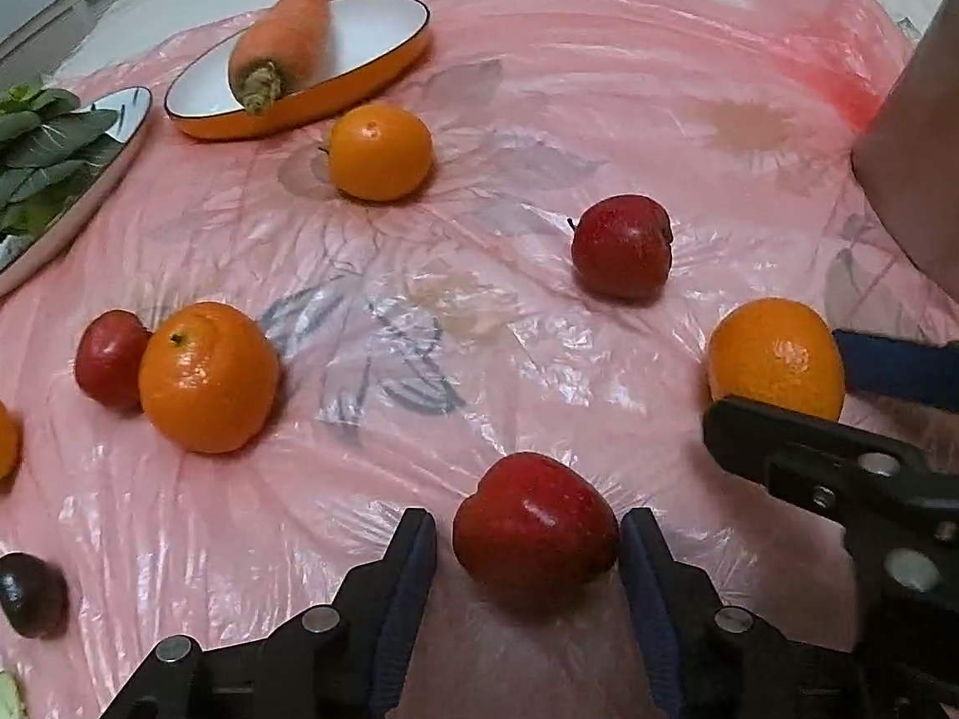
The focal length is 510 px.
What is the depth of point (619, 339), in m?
0.146
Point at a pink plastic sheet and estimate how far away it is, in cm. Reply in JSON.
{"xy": [521, 121], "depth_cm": 20.1}
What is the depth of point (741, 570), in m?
0.113
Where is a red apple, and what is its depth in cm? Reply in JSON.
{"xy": [536, 533], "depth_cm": 9.7}
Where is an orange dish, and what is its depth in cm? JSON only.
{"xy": [355, 80], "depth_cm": 20.8}
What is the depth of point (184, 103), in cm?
21.0
